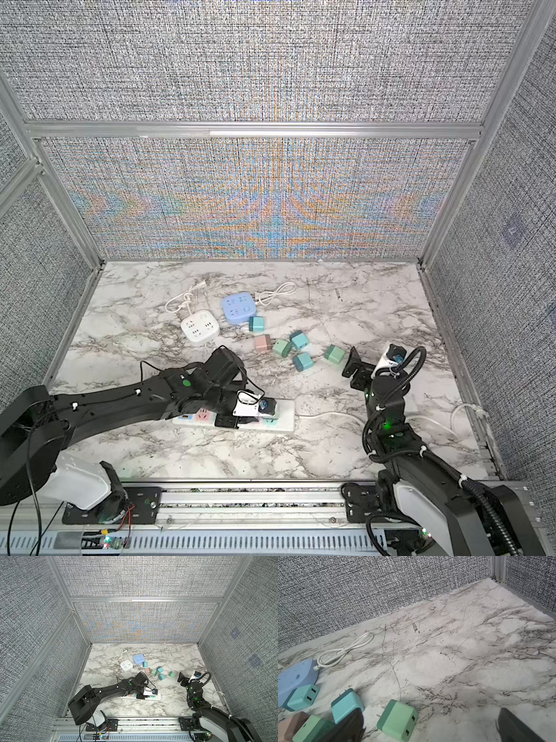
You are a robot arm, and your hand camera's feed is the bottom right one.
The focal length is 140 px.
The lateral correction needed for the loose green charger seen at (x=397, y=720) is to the left.
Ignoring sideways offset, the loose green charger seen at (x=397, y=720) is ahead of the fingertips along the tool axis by 6 centimeters.
